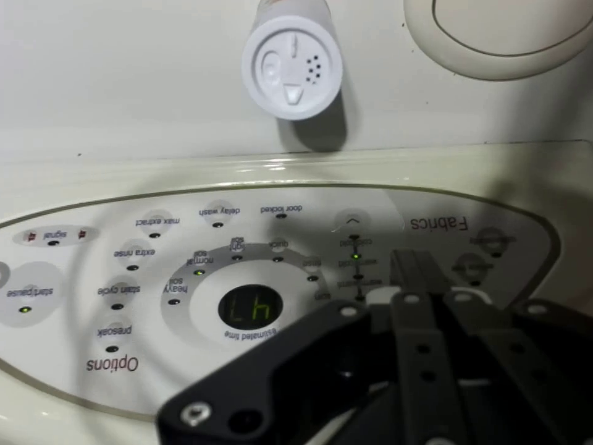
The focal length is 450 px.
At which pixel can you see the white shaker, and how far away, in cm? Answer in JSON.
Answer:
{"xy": [293, 67], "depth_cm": 18.3}

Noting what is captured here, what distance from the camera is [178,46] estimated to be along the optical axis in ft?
0.852

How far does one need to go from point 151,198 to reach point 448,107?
0.192 metres

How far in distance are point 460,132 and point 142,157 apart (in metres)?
0.206

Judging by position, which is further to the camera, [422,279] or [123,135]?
[123,135]

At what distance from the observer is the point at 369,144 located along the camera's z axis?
0.965 feet

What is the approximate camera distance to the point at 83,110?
0.282 metres

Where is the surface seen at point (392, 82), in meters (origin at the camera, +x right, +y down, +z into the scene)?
(0.058, -0.085, 0.270)

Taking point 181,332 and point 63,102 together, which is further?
point 63,102

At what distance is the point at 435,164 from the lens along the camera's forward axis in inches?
11.33

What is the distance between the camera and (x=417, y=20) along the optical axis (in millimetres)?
244

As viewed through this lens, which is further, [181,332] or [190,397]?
[181,332]

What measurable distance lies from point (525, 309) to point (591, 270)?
168 mm

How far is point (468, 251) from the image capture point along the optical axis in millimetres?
255

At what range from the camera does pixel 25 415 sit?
0.228 m

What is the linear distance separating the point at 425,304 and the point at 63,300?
20.7 centimetres

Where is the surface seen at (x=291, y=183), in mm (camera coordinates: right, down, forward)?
(-3, -25, 286)

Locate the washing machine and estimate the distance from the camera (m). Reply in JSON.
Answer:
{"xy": [89, 93], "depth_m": 0.276}

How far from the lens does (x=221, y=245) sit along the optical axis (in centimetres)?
26.5
